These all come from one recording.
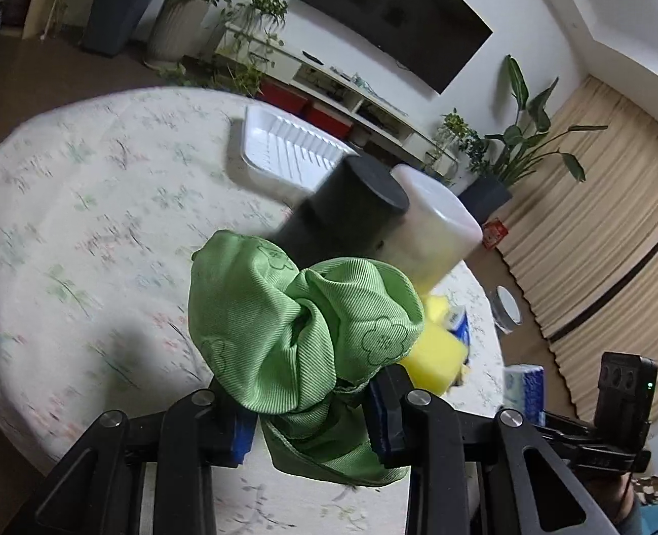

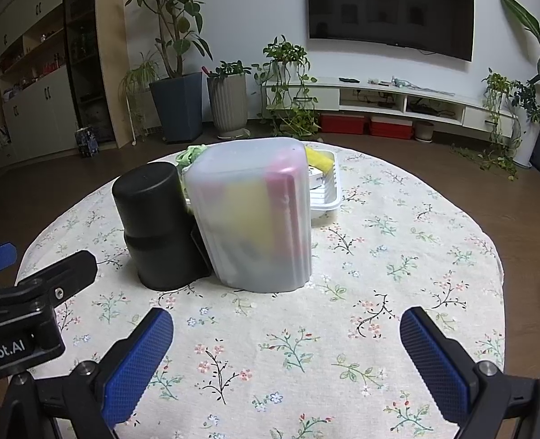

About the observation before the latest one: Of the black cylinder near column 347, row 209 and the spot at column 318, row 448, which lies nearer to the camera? The spot at column 318, row 448.
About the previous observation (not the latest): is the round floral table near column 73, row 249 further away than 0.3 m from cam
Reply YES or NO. NO.
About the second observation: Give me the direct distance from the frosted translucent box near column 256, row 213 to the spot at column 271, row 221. 0.013 m.
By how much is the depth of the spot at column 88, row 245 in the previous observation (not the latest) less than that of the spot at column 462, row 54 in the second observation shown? 1.314 m.
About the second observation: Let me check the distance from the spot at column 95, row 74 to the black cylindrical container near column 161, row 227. 2.543 m.
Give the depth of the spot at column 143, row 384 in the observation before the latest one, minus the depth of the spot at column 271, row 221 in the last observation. -0.079 m.
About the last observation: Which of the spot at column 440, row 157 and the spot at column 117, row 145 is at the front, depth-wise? The spot at column 440, row 157.
